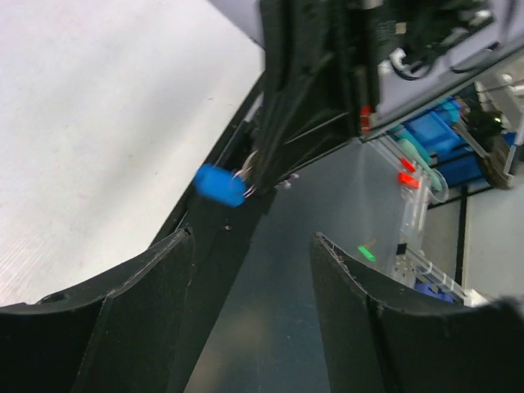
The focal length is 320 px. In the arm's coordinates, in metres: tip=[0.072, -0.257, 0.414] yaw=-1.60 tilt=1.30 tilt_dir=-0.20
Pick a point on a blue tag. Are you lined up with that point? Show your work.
Blue tag: at (215, 183)
Spot straight below the gripper: (116, 293)
Gap right in the picture ≈ 0.007 m
Gap up in the picture ≈ 0.052 m
Picture right, in the arm's axes = (cos(yaw), sin(yaw)) = (cos(-1.60), sin(-1.60)) = (-0.029, -1.000)
Picture up, in the arm's axes = (-sin(yaw), cos(yaw)) = (1.000, -0.029)
Move = gap right * picture right + gap up * picture up = 0.007 * (-0.029, -1.000) + 0.052 * (1.000, -0.029) = (0.052, -0.009) m
Goal = tip + move = (0.072, -0.257) + (0.052, -0.009) = (0.124, -0.266) m
Length of the move = sqrt(0.052^2 + (-0.009)^2) = 0.053 m
Lined up (within 0.02 m)? 0.053 >= 0.02, so no
